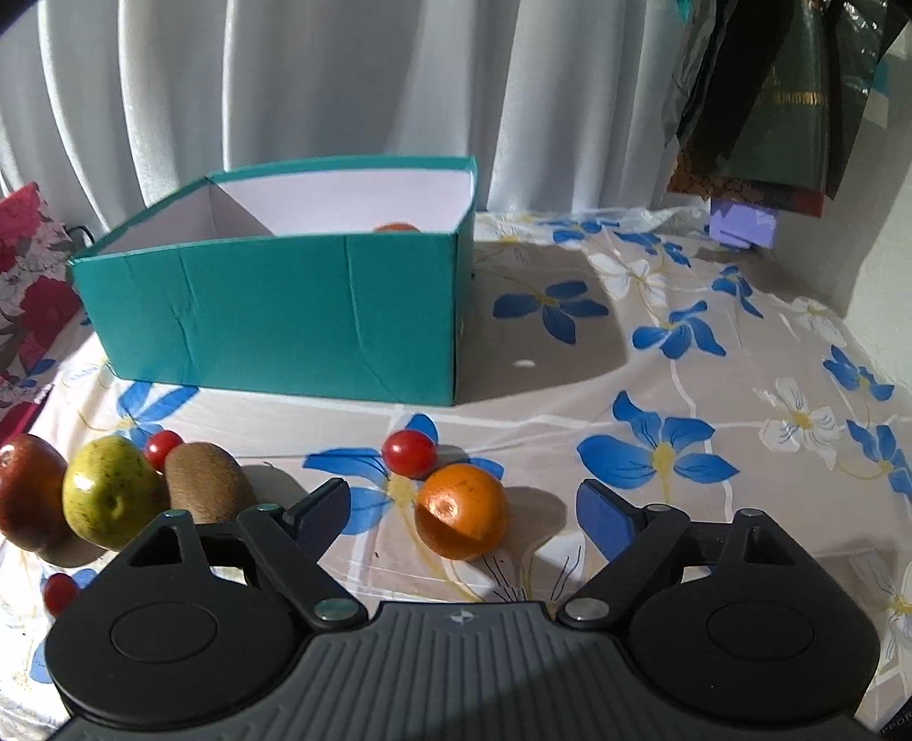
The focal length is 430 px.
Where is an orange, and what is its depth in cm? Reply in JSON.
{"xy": [460, 505], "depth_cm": 16.1}
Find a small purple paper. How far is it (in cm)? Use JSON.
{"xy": [736, 224], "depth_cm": 35.6}
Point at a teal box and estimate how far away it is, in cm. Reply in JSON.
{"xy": [257, 279], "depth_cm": 20.5}
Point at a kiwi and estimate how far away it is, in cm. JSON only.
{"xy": [207, 484], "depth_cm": 16.7}
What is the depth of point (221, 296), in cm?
21.2
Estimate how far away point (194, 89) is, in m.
0.339
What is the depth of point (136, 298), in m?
0.214
